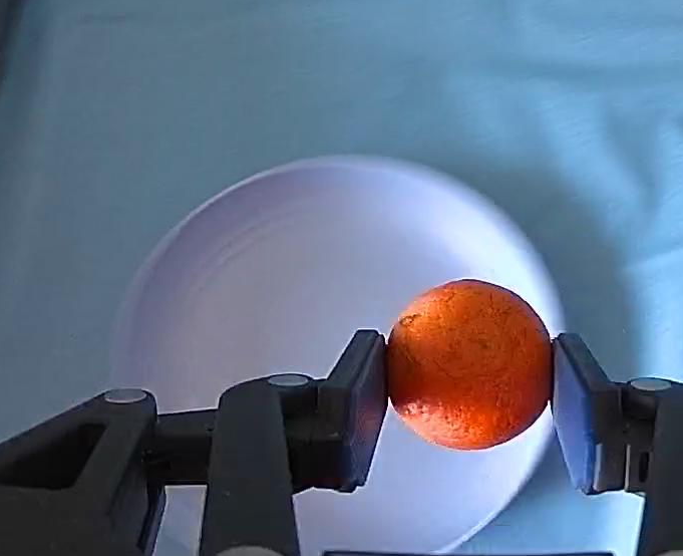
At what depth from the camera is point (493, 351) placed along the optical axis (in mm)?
133

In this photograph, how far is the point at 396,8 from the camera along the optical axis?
0.433 metres

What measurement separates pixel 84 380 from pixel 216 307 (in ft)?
0.246

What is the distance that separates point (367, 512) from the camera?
0.308 meters

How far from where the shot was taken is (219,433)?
3.69 inches

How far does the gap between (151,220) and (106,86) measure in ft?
0.334

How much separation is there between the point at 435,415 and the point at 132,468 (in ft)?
0.207

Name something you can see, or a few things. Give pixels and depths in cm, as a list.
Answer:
- white plate [254, 262]: 36.0 cm

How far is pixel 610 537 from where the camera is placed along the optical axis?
291 mm

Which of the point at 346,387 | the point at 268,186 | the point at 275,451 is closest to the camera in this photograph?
the point at 275,451

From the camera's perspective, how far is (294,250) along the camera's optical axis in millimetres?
361

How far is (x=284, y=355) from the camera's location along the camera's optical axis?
1.125ft

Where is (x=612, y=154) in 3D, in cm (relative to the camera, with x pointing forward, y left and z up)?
(36.8, -14.1, 6.4)

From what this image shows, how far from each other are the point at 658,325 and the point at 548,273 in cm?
5.9

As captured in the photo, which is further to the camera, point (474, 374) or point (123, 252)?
point (123, 252)

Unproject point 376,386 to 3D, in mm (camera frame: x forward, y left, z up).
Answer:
(130, -6, -19)

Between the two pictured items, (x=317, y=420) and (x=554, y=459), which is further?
(x=554, y=459)

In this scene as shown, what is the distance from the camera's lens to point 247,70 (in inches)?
16.73
